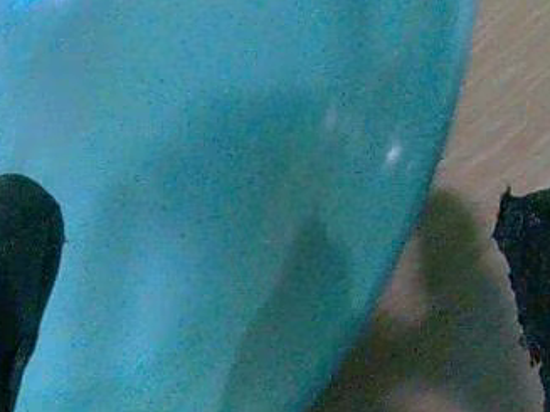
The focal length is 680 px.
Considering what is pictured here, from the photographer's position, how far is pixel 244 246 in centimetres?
13.7

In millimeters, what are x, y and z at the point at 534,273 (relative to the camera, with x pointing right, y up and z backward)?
(35, -9, -96)

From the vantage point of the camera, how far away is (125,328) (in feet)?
0.481

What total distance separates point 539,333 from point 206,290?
0.065 metres

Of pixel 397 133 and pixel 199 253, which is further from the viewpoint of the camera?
pixel 199 253

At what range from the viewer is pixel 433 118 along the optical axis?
9.3 cm

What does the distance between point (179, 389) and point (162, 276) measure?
1.15 inches

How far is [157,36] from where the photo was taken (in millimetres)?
189

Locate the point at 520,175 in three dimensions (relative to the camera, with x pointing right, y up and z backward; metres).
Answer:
(0.052, 0.007, -0.149)

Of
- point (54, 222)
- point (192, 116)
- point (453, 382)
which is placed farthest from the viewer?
point (192, 116)

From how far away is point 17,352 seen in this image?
3.03 inches

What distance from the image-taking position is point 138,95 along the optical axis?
18.2 cm

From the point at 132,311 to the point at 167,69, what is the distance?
2.63 inches

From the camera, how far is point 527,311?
99mm

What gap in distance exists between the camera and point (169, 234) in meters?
0.152

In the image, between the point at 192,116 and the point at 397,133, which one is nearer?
the point at 397,133

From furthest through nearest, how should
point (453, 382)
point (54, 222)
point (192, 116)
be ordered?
point (192, 116) > point (453, 382) > point (54, 222)

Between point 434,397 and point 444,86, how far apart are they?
6.3cm

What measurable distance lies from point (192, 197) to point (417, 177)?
2.74 inches

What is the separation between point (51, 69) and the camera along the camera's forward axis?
0.707 ft

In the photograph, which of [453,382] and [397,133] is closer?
[397,133]

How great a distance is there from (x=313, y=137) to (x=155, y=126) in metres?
0.054

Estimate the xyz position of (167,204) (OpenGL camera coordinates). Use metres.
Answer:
(-0.025, 0.000, -0.157)
